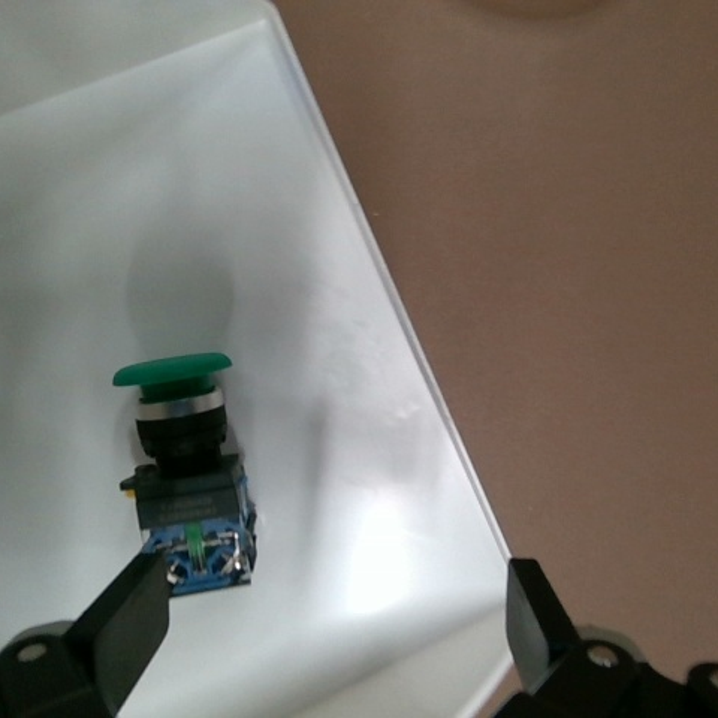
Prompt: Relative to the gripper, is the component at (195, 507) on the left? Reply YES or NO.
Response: YES

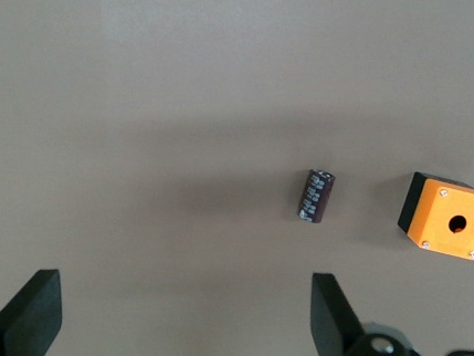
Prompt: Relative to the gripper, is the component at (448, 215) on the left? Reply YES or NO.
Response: NO

